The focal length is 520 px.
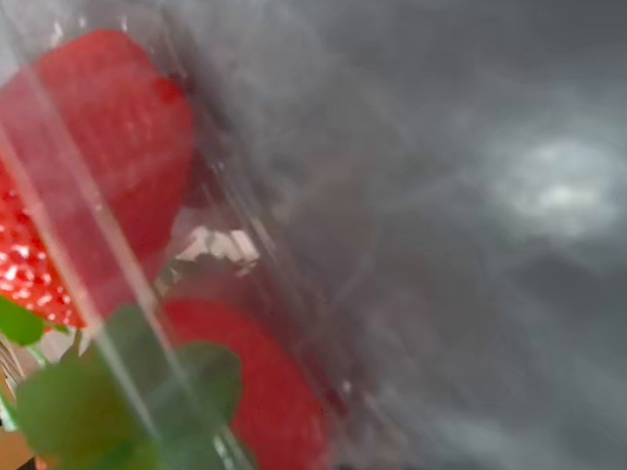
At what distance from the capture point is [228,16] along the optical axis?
0.07 meters

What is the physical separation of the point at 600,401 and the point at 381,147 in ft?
0.10

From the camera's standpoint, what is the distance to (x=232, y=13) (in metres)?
0.06

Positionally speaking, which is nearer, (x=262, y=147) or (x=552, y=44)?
(x=552, y=44)

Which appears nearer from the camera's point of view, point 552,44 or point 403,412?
point 552,44

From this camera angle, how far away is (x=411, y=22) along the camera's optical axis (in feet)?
0.17

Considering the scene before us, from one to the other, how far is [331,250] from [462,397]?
0.071 ft

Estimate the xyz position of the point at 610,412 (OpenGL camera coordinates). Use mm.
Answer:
(25, -15, -58)

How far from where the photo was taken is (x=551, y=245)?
0.05 metres

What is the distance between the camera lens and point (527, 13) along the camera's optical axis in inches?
1.78

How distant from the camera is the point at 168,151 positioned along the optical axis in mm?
77

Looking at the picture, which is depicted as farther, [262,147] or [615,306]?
[262,147]

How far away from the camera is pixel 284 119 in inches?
2.63

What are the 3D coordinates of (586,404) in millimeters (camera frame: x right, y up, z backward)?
(24, -14, -59)

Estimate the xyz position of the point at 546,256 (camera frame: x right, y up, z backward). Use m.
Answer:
(0.019, -0.002, -0.054)

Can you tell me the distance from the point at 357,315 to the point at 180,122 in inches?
1.44

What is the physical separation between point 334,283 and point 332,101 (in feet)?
0.08

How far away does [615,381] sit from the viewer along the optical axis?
0.06m

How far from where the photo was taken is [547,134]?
4.9cm

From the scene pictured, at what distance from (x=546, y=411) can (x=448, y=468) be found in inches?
0.77

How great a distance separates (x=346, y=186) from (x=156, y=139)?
30 millimetres
